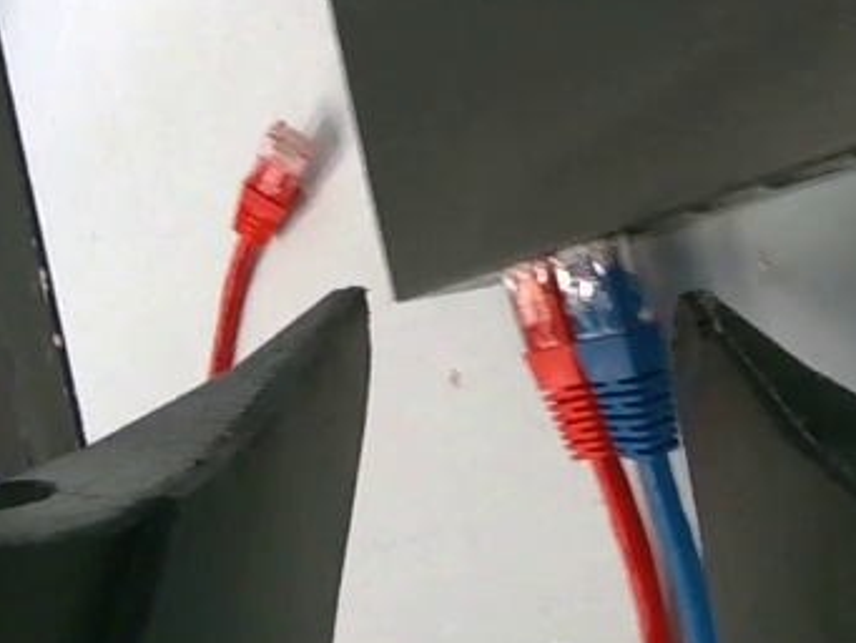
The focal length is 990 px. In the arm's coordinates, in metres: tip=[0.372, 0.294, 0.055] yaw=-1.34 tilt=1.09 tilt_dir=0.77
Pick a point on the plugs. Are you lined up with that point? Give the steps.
Plugs: pixel (593, 342)
Going straight down, the gripper lands at: (604, 297)
Offset right in the picture ≈ -0.004 m
Offset up in the picture ≈ -0.007 m
Picture right, in the arm's axes = (cos(yaw), sin(yaw)) = (cos(-1.34), sin(-1.34)) = (0.229, -0.973)
Picture up, in the arm's axes = (-sin(yaw), cos(yaw)) = (0.973, 0.229)
Move = offset right × picture right + offset up × picture up = -0.004 × (0.229, -0.973) + (-0.007) × (0.973, 0.229) = (-0.008, 0.002) m
New position = tip + move = (0.372, 0.294) + (-0.008, 0.002) = (0.364, 0.296) m
Distance to move = √((-0.008)² + 0.002²) = 0.008 m
Lined up (within 0.02 m)? 0.008 < 0.02, so yes
